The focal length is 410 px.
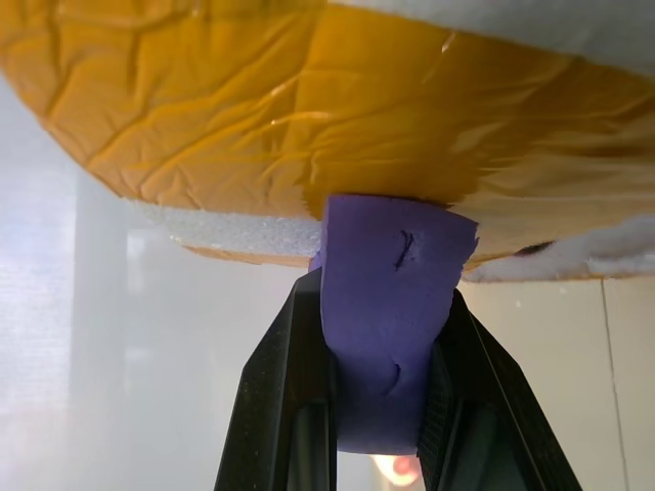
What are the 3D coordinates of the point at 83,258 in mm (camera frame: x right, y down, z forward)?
(-267, 12, 435)

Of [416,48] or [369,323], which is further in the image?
[369,323]

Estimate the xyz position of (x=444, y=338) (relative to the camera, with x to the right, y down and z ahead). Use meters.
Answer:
(0.020, 0.015, 0.068)

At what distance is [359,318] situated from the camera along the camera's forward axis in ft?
0.211

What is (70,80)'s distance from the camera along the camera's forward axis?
0.049 meters

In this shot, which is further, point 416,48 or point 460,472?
point 460,472

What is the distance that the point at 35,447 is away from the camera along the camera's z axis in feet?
1.396

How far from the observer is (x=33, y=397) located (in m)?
0.425

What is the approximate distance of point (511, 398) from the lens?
0.200 feet

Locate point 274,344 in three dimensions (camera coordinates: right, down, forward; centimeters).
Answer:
(-0.9, 1.6, 6.7)

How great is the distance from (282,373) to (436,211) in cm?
3.4

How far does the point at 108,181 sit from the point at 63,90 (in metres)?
0.020

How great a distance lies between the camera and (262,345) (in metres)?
0.067

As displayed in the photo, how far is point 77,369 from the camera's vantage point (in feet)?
1.424

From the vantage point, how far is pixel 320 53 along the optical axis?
0.042 meters

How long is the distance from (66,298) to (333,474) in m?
0.465

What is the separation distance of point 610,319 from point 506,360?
0.771 feet

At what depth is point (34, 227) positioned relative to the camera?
0.424 meters

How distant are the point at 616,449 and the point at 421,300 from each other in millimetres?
267

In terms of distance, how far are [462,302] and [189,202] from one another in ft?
0.175
